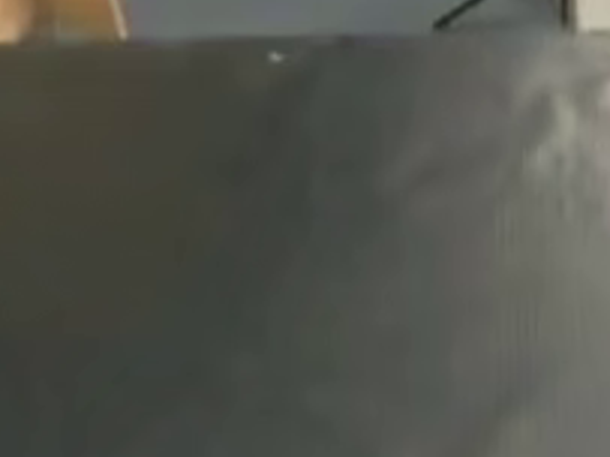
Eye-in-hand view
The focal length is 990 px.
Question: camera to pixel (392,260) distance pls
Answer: Approx. 13.3 inches.

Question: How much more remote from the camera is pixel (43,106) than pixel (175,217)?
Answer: Approx. 3.7 inches.

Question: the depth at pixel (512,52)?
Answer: Approx. 17.7 inches.

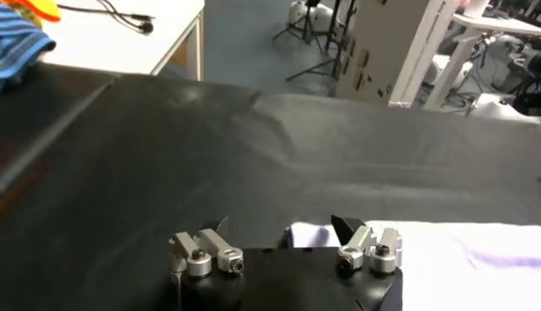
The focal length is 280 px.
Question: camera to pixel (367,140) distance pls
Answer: Approx. 14.3 inches.

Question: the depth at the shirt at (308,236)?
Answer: Approx. 9.8 inches.

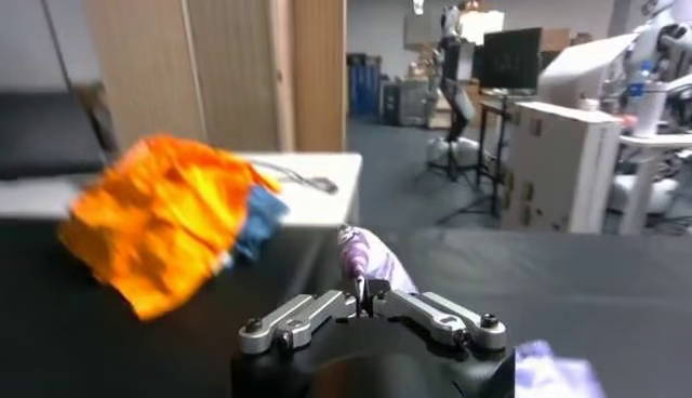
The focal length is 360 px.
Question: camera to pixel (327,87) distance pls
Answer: Approx. 79.9 inches.

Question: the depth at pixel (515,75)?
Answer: Approx. 81.4 inches.

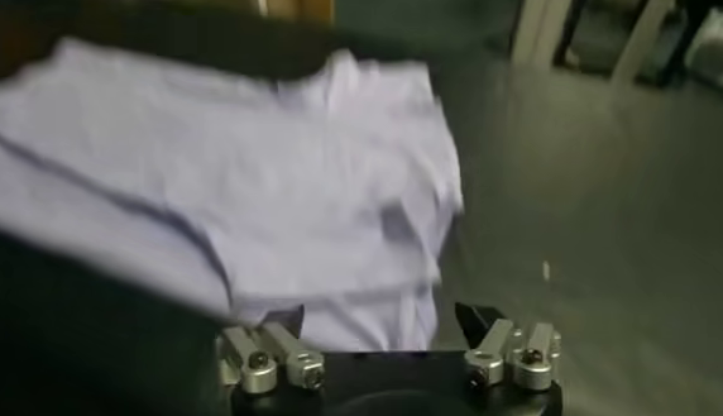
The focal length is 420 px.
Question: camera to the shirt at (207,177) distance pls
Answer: Approx. 12.3 inches.

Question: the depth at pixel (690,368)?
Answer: Approx. 9.7 inches.

